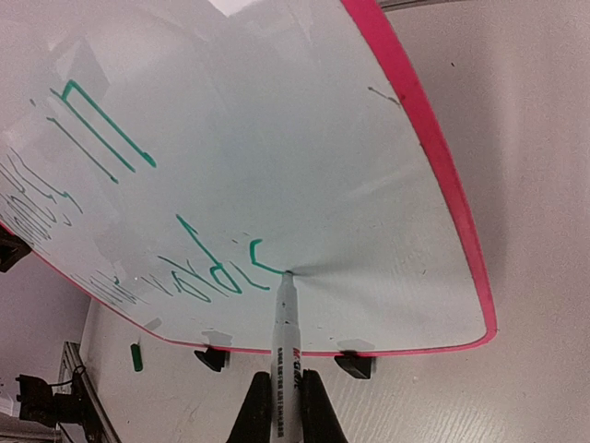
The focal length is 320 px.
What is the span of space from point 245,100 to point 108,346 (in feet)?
1.948

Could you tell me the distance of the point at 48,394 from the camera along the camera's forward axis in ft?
1.394

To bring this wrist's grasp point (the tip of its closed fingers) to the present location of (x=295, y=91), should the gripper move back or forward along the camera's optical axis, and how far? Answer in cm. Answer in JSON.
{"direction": "back", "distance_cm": 2.3}

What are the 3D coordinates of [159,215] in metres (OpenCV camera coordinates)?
(-0.054, -0.003, 0.127)

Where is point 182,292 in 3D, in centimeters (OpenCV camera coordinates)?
(-6.6, 4.4, 19.1)

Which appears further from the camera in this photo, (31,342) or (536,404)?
(31,342)

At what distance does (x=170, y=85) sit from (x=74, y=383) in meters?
0.734

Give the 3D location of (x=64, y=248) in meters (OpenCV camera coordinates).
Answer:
(-0.172, 0.020, 0.204)

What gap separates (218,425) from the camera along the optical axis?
283 millimetres

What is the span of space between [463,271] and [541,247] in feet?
0.379

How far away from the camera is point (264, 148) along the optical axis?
0.285 ft

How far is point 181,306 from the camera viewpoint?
21.7cm

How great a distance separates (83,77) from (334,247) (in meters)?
0.104

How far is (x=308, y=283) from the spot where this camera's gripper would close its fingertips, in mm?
52

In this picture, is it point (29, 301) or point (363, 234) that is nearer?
point (363, 234)

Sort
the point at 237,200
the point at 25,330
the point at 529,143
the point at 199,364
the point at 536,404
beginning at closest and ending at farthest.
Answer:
the point at 237,200 < the point at 536,404 < the point at 529,143 < the point at 199,364 < the point at 25,330

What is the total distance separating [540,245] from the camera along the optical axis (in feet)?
0.532

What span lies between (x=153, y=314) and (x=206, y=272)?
0.141 m

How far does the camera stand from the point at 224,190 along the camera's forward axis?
0.345 ft

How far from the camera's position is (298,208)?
0.102 meters

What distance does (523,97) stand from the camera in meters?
0.192

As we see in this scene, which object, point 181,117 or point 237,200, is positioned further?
point 237,200

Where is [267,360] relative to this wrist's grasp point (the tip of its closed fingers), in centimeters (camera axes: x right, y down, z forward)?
(-2.1, 7.5, 17.8)

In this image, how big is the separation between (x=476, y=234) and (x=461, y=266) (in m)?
0.017

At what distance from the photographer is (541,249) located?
0.529ft

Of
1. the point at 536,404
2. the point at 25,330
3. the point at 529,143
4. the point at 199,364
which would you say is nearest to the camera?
the point at 536,404

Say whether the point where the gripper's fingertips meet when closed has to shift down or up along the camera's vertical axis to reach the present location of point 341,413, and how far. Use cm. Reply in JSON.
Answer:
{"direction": "down", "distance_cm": 9.6}
